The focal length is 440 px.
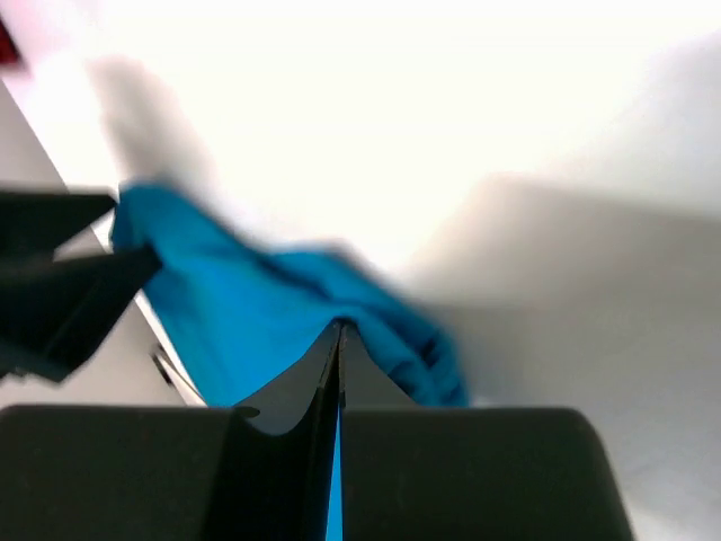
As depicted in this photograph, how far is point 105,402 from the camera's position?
81.7cm

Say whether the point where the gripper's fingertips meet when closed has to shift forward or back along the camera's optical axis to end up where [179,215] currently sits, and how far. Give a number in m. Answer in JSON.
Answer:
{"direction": "forward", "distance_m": 0.087}

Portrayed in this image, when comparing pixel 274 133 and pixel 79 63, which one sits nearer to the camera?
pixel 274 133

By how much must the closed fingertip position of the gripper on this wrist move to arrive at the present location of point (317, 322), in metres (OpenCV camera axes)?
(-0.010, 0.001, 0.017)

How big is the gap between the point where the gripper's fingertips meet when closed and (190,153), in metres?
0.11

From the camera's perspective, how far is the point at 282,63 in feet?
0.38

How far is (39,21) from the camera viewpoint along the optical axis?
257 millimetres

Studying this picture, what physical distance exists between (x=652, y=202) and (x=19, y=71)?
49.4 cm

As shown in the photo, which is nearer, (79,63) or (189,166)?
(189,166)

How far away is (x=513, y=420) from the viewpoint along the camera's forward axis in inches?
1.29

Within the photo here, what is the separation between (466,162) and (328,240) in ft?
0.22

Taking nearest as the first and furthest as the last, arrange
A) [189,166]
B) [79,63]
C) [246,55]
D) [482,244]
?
[482,244], [246,55], [189,166], [79,63]

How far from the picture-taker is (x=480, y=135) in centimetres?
8.4

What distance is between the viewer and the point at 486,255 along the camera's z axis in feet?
0.33

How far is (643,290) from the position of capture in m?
0.08

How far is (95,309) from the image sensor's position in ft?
0.77

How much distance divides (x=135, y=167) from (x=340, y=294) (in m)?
0.20

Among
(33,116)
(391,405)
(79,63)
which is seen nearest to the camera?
(391,405)

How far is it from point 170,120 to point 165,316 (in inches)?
5.67

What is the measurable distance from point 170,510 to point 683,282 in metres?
0.08

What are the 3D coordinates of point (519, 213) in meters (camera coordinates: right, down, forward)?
(0.031, -0.013, 0.087)

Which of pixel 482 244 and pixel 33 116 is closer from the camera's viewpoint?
pixel 482 244

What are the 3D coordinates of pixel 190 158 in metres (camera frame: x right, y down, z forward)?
(-0.077, -0.054, 0.198)

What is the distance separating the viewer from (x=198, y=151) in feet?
0.61

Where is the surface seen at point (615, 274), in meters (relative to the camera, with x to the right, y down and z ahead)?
(0.047, -0.001, 0.081)

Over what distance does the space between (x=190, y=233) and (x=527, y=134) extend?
0.631 feet

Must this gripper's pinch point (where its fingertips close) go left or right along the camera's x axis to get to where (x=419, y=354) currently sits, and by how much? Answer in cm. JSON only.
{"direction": "right", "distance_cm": 2.5}
